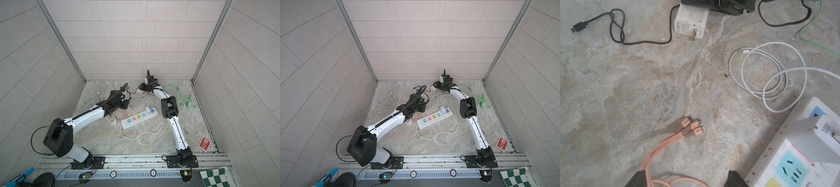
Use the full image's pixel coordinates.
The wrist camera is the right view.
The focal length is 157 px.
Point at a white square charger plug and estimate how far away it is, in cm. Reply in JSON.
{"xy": [690, 21], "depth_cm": 27.2}
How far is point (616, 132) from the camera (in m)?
0.234
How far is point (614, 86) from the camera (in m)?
0.257
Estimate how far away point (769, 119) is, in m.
0.259
